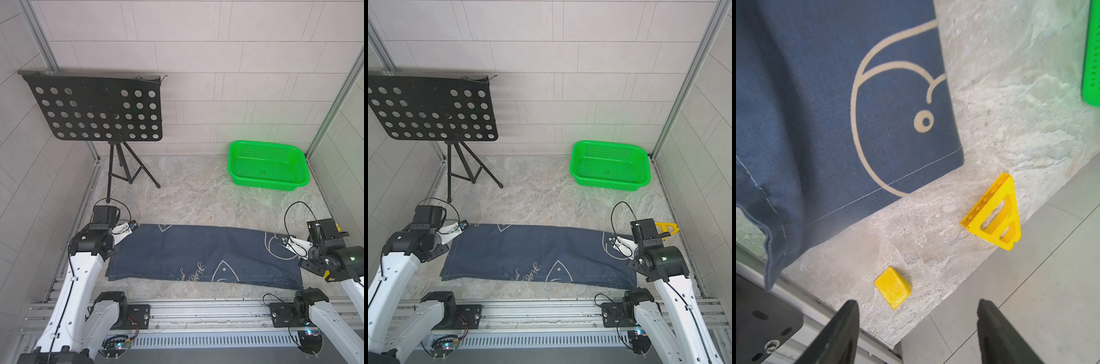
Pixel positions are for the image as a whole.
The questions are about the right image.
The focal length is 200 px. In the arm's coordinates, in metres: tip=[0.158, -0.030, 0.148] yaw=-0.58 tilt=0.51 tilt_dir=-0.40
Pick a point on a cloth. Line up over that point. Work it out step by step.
Cloth: pixel (777, 110)
Going straight down, the gripper lands at: (857, 198)
Offset right in the image ≈ -0.049 m
Offset up in the image ≈ 0.078 m
Image right, in the arm's axes = (cos(yaw), sin(yaw)) = (cos(-0.58), sin(-0.58)) = (0.836, -0.548)
Image up, in the arm's axes = (-sin(yaw), cos(yaw)) = (0.548, 0.836)
Move = offset right × image right + offset up × image up = -0.049 × (0.836, -0.548) + 0.078 × (0.548, 0.836) = (0.002, 0.092) m
New position = tip + move = (0.158, -0.030) + (0.002, 0.092) = (0.160, 0.062) m
Length of the move = √(0.002² + 0.092²) = 0.092 m
Lined up already (within 0.02 m)? 0.092 ≥ 0.02, so no
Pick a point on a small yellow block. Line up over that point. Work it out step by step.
Small yellow block: pixel (893, 287)
Going straight down, the gripper lands at: (857, 198)
Offset right in the image ≈ 0.033 m
Offset up in the image ≈ -0.125 m
Image right, in the arm's axes = (cos(yaw), sin(yaw)) = (cos(-0.58), sin(-0.58)) = (0.836, -0.548)
Image up, in the arm's axes = (-sin(yaw), cos(yaw)) = (0.548, 0.836)
Move = offset right × image right + offset up × image up = 0.033 × (0.836, -0.548) + (-0.125) × (0.548, 0.836) = (-0.041, -0.123) m
New position = tip + move = (0.158, -0.030) + (-0.041, -0.123) = (0.117, -0.153) m
Length of the move = √((-0.041)² + (-0.123)²) = 0.130 m
Lined up already (within 0.02 m)? 0.130 ≥ 0.02, so no
